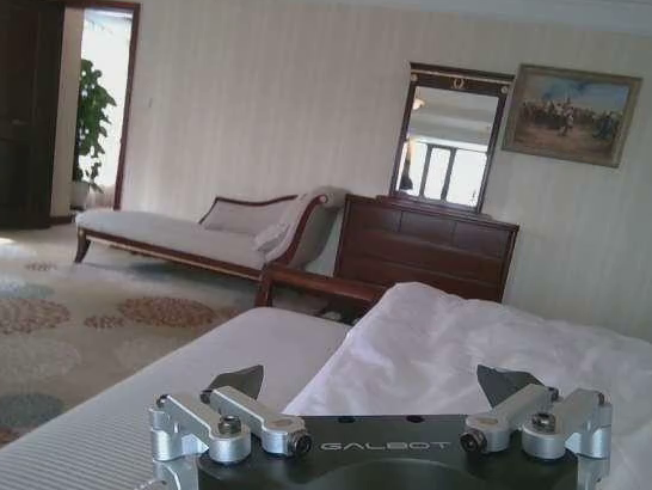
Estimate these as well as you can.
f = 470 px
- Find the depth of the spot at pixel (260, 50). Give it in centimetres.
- 370.6 cm
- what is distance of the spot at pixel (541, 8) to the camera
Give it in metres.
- 3.194 m
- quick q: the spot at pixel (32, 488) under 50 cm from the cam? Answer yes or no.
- no
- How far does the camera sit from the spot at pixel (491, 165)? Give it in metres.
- 3.339 m
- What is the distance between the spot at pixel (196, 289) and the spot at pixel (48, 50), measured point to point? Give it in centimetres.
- 249.4 cm
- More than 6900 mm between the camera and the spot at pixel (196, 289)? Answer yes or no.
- no
